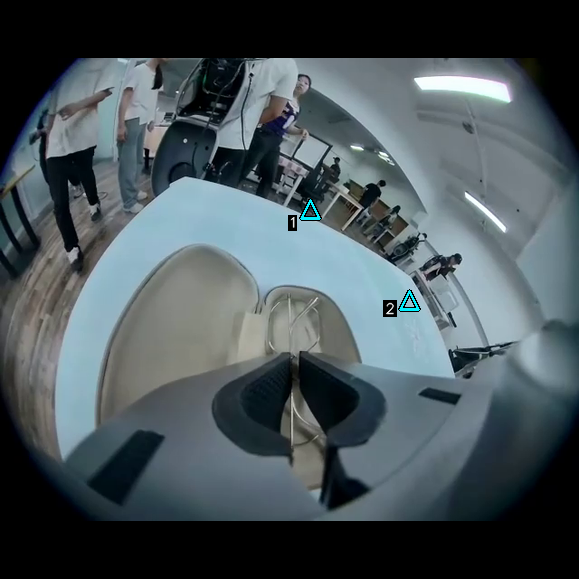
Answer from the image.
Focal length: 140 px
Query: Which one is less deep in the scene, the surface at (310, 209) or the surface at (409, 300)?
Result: surface at (409, 300)
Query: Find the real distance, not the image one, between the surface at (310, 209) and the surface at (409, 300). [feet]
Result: 8.5
